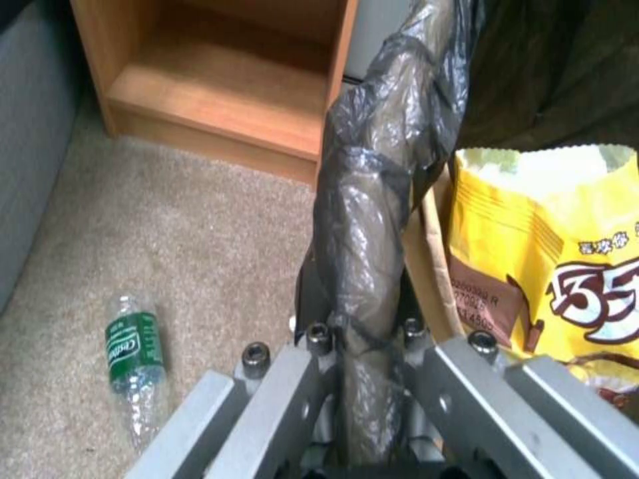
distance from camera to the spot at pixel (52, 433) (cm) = 40
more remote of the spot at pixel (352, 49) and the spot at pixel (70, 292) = spot at pixel (352, 49)
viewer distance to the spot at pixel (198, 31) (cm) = 71
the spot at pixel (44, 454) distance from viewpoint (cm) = 39
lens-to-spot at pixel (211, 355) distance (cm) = 48
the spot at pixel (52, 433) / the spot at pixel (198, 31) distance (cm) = 61
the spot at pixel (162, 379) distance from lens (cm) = 43
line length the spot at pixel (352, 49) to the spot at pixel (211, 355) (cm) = 64
